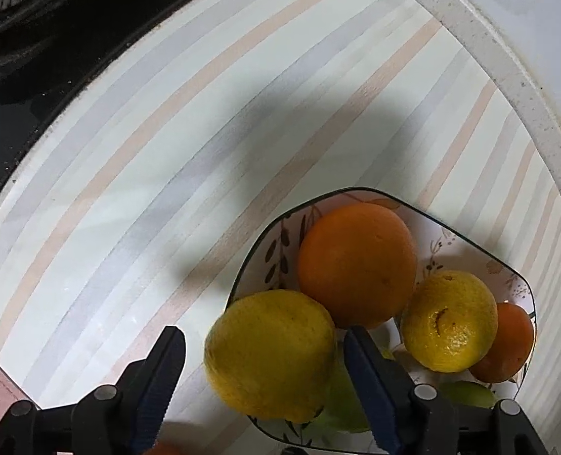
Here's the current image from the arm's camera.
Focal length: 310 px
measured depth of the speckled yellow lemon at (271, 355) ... 11.3 cm
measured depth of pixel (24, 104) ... 14.9 cm
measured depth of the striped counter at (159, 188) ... 17.2 cm
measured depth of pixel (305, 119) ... 19.3 cm
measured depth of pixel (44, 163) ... 15.6 cm
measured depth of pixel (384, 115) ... 20.6 cm
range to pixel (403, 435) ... 5.9 cm
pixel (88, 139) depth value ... 16.3 cm
